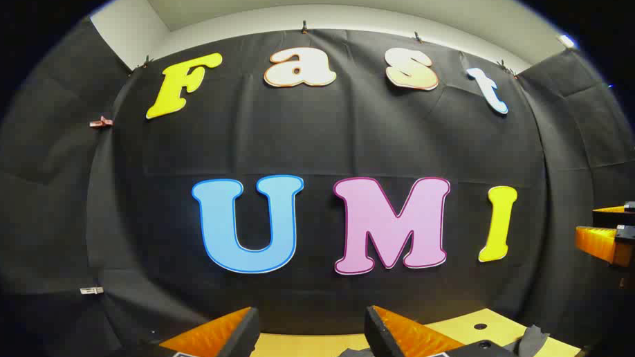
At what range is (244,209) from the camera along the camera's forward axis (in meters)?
0.587

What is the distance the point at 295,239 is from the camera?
579mm

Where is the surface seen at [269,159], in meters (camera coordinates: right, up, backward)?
(-0.134, 0.063, -0.612)

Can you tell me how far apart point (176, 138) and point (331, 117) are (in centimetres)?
50.2

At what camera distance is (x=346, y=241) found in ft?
1.880

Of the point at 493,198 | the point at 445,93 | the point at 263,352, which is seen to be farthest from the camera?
the point at 445,93

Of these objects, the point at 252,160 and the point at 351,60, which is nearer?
the point at 252,160

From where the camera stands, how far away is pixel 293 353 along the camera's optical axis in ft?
1.590

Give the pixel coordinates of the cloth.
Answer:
(532, 341)

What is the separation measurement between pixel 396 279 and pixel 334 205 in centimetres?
31.6

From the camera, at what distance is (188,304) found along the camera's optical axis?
57.6 centimetres

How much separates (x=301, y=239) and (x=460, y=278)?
0.549 m

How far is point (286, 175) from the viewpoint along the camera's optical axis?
23.78 inches

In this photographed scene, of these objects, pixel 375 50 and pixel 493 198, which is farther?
pixel 375 50

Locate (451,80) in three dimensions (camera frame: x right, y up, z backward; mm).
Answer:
(512, 458, -670)

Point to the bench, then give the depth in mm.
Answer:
(314, 348), 512 mm

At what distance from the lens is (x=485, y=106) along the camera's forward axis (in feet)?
2.101

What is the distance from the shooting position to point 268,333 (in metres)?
0.602

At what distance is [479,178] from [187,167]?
924 millimetres
